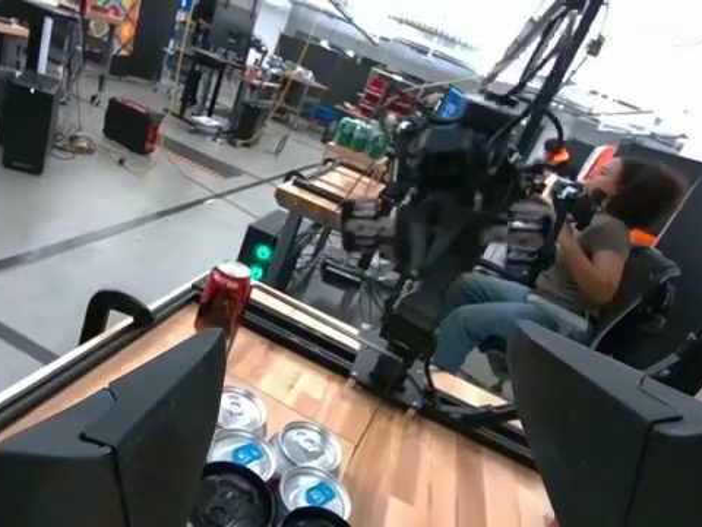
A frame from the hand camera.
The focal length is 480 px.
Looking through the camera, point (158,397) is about 70 millimeters away.
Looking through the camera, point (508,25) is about 4728 millimeters away.
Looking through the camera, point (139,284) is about 2343 millimeters away.
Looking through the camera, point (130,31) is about 4992 millimeters away.
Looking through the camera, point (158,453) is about 70 millimeters away.
